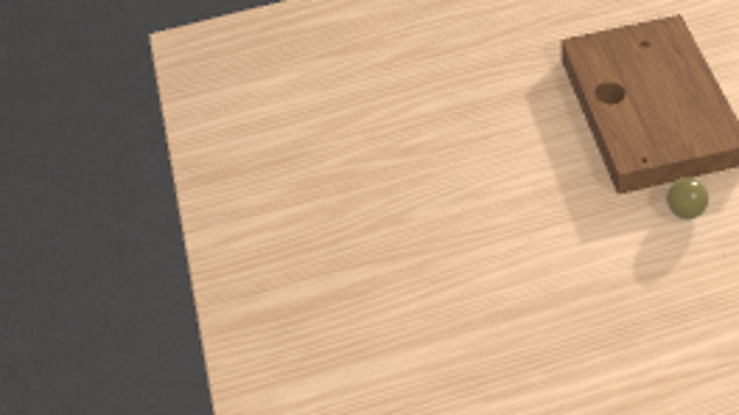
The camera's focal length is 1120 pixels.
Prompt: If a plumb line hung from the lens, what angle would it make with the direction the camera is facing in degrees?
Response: 39

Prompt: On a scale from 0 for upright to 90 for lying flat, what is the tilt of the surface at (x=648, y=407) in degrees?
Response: 90

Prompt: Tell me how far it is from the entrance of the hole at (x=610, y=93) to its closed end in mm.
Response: 25

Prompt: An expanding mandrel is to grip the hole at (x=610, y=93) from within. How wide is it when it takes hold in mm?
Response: 32

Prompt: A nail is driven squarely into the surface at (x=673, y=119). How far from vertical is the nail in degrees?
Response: 0

